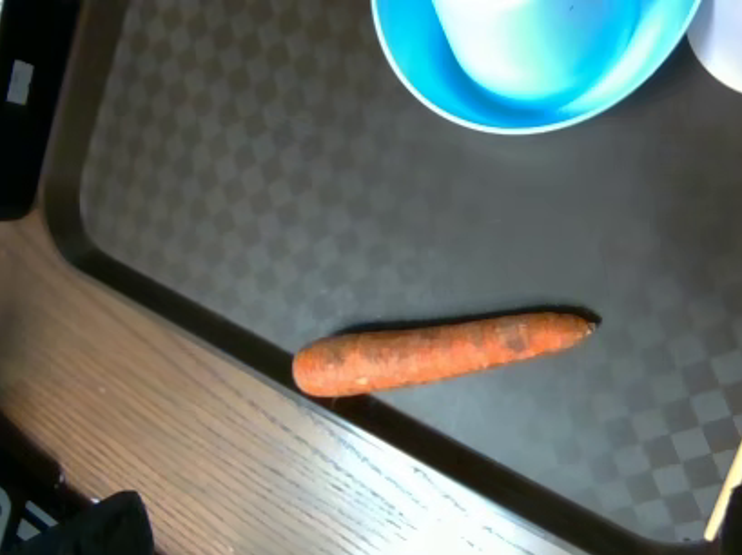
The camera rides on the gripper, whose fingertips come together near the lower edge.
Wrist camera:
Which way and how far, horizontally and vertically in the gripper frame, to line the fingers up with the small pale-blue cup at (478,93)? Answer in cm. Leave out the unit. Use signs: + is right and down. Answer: [2, -6]
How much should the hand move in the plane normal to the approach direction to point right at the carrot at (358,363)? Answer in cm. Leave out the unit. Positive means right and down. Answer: [-3, 5]
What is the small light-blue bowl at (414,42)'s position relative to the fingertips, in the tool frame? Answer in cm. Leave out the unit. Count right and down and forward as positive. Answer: [0, -8, 18]
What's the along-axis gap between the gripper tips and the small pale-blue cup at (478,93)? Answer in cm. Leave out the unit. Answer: 18
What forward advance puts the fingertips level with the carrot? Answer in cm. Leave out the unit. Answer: 16
